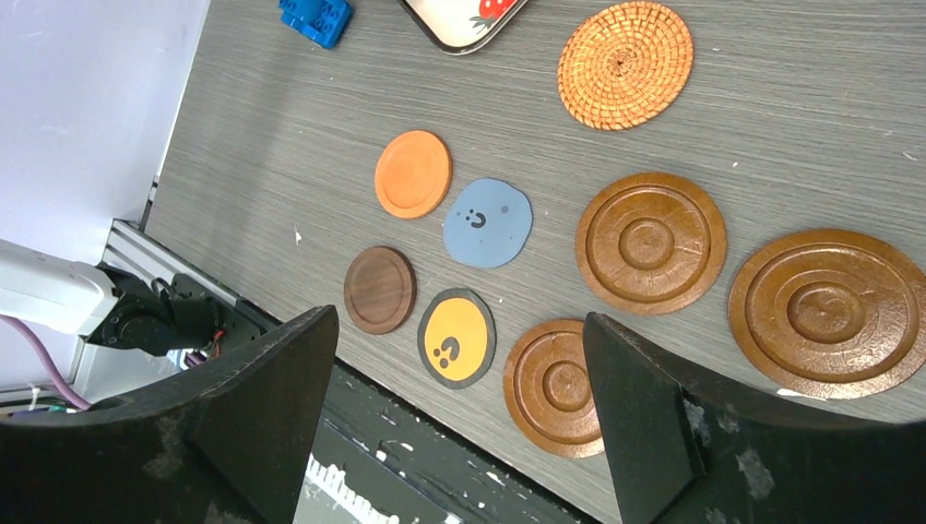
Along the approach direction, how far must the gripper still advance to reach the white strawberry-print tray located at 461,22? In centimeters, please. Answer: approximately 39.5 centimeters
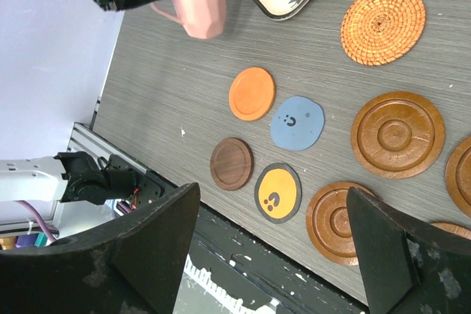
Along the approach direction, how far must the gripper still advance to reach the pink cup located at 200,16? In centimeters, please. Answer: approximately 35.3 centimeters
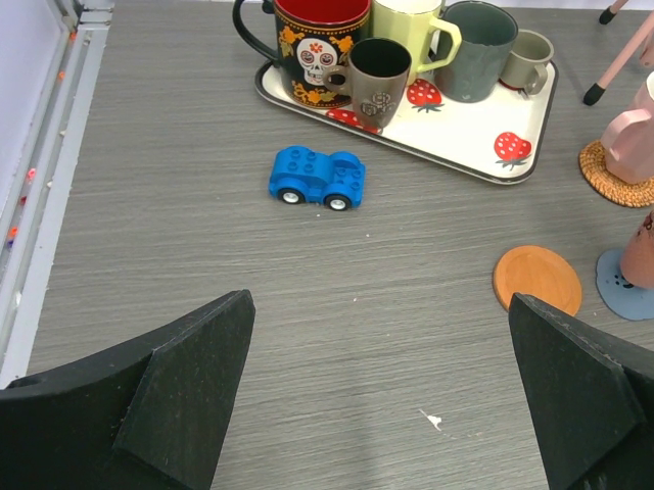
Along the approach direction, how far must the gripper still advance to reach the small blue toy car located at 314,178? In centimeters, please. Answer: approximately 25.3 centimeters
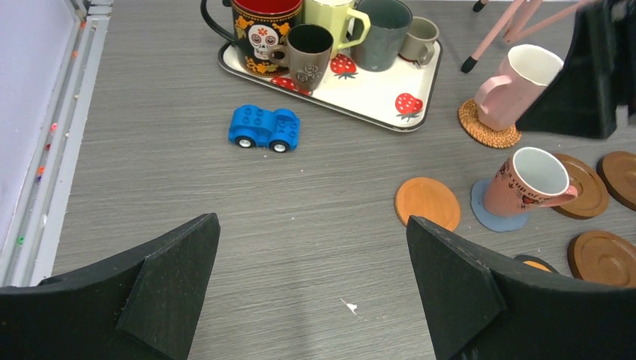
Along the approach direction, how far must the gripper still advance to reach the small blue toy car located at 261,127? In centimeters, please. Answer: approximately 25.3 centimeters
